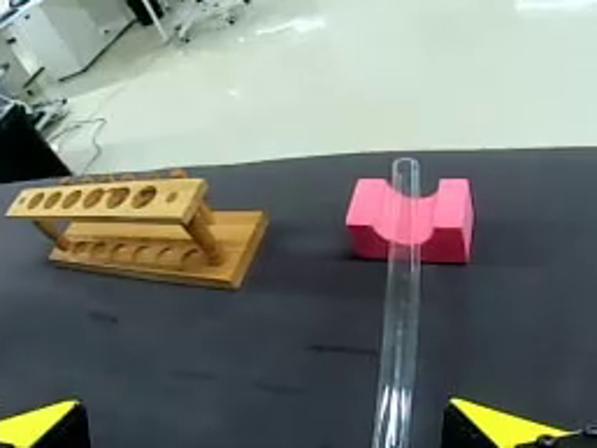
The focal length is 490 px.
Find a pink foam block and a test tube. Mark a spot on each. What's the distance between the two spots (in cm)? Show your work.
Pink foam block: pixel (440, 230), depth ≈ 29.5 cm
Test tube: pixel (405, 263), depth ≈ 31.3 cm
Gap in the image plane ≈ 2.8 cm
Depth gap = 31.3 - 29.5 = 1.8 cm
Distance = sqrt(gap in the image plane^2 + depth gap^2) = sqrt(2.8^2 + 1.8^2) = 3.3 cm
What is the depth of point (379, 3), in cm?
244.2
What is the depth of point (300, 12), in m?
2.688
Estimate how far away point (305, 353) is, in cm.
31.2
